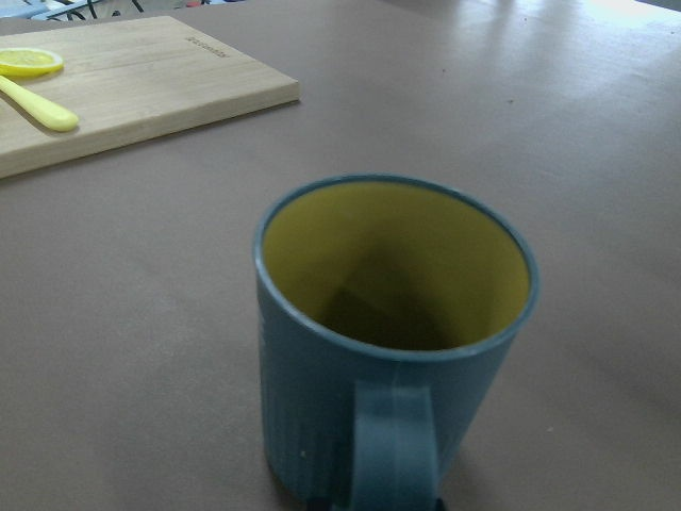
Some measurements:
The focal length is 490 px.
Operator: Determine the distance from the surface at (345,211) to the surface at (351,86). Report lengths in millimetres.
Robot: 354 millimeters.
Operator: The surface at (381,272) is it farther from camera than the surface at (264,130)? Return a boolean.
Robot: False
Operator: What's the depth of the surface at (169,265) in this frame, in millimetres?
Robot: 270 millimeters.
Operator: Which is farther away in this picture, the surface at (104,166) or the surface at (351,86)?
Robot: The surface at (351,86).
